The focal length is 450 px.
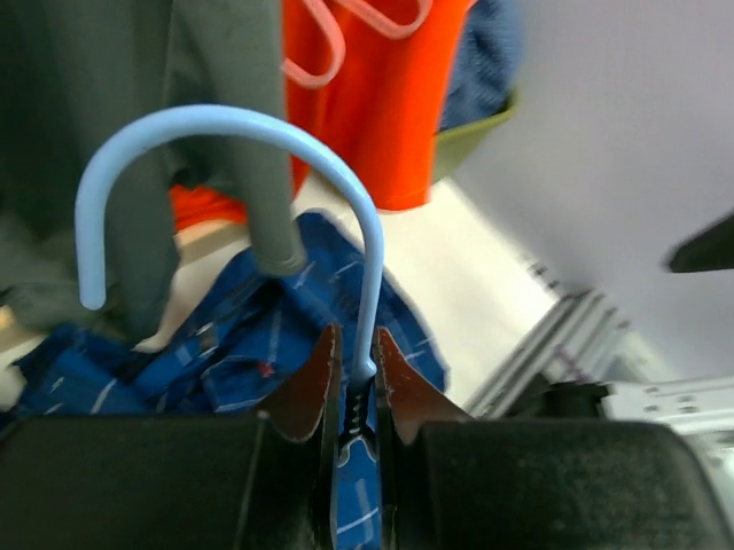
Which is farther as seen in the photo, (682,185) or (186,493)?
(682,185)

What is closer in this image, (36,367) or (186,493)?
(186,493)

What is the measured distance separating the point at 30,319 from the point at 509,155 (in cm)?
67.1

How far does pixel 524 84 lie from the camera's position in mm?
651

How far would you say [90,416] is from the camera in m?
0.034

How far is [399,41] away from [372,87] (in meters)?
0.044

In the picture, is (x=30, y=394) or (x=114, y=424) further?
(x=30, y=394)

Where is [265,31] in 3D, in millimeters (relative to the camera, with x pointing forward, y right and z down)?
(178, -41, -99)

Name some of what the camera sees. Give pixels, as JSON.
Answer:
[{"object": "yellow-green plastic bin", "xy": [471, 140]}, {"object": "thin pale lavender-blue hanger", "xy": [229, 120]}]

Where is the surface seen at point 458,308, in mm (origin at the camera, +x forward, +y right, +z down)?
(631, 126, 42)

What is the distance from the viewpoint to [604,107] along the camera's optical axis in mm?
595

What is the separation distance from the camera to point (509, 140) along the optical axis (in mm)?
714

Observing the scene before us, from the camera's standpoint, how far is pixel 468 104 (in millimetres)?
580

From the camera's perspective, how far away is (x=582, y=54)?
1.907 feet

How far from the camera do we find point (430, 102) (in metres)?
0.327

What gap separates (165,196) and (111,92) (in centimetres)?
7.3

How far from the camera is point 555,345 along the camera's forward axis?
2.168 ft

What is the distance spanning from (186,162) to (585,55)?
1.819 feet
